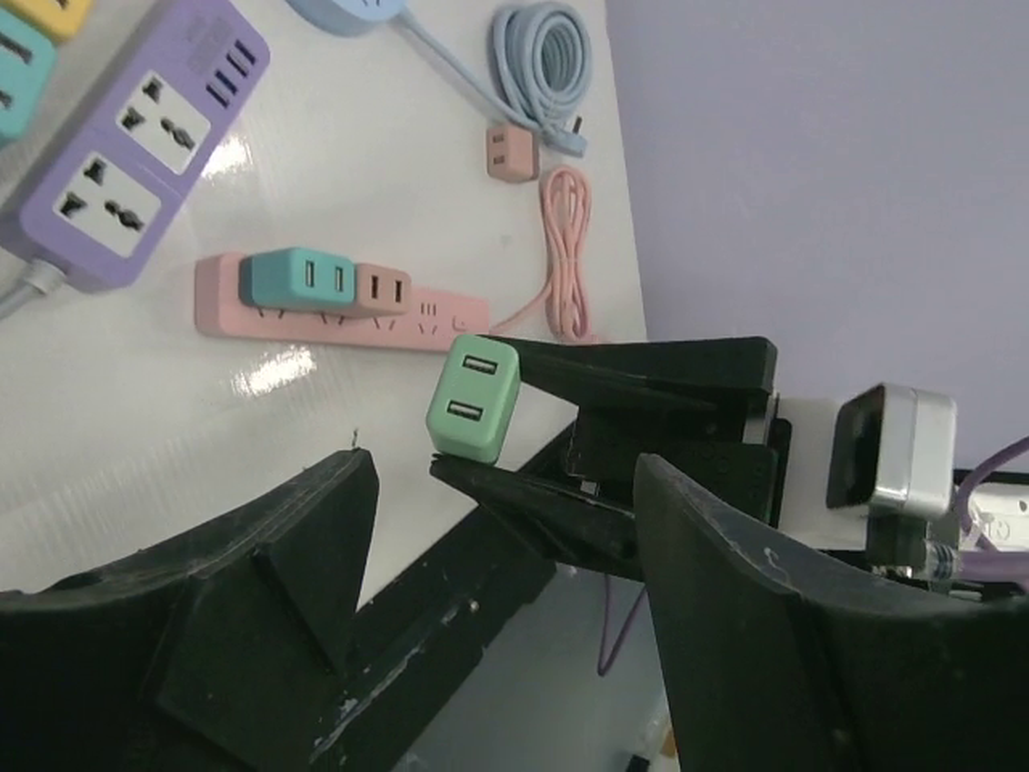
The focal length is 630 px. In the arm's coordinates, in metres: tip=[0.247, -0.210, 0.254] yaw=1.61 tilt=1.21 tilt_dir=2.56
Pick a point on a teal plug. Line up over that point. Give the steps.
Teal plug: pixel (476, 390)
Spot straight below the gripper: (68, 416)
Offset right in the picture ≈ 0.059 m
Offset up in the picture ≈ 0.015 m
Picture right, in the arm's axes = (cos(yaw), sin(yaw)) = (cos(1.61), sin(1.61)) = (-0.039, 0.999)
Picture up, in the arm's axes = (-sin(yaw), cos(yaw)) = (-0.999, -0.039)
Move = offset right × picture right + offset up × picture up = 0.059 × (-0.039, 0.999) + 0.015 × (-0.999, -0.039) = (-0.017, 0.058) m
Goal = tip + move = (0.247, -0.210) + (-0.017, 0.058) = (0.230, -0.152) m
Distance to move = √((-0.017)² + 0.058²) = 0.060 m
Lined up before the move (within 0.02 m)? 0.060 ≥ 0.02, so no
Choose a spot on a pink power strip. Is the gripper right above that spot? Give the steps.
Pink power strip: pixel (438, 317)
Spot straight below the gripper: (68, 416)
Offset right in the picture ≈ 0.223 m
Offset up in the picture ≈ 0.061 m
Picture right, in the arm's axes = (cos(yaw), sin(yaw)) = (cos(1.61), sin(1.61)) = (-0.039, 0.999)
Picture up, in the arm's axes = (-sin(yaw), cos(yaw)) = (-0.999, -0.039)
Move = offset right × picture right + offset up × picture up = 0.223 × (-0.039, 0.999) + 0.061 × (-0.999, -0.039) = (-0.070, 0.220) m
Goal = tip + move = (0.247, -0.210) + (-0.070, 0.220) = (0.177, 0.010) m
Distance to move = √((-0.070)² + 0.220²) = 0.231 m
Lined up (within 0.02 m)? 0.231 ≥ 0.02, so no
